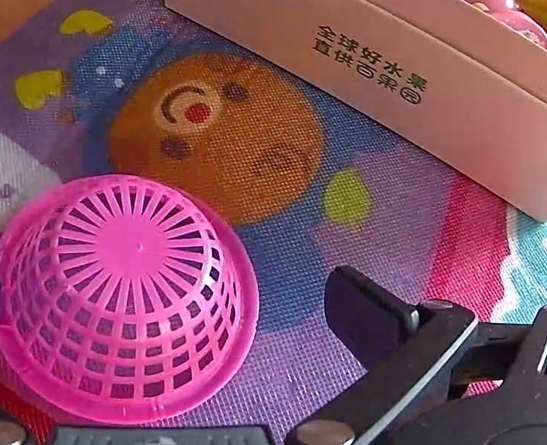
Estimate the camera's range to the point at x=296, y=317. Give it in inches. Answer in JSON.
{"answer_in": 7.0}
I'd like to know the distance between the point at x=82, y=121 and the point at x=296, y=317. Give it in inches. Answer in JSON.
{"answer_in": 4.2}
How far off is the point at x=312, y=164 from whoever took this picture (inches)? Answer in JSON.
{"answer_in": 8.4}
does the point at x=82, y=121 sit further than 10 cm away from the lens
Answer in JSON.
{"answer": true}
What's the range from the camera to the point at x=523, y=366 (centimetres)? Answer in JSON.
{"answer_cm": 7.7}
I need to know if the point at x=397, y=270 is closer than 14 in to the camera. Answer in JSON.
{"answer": true}
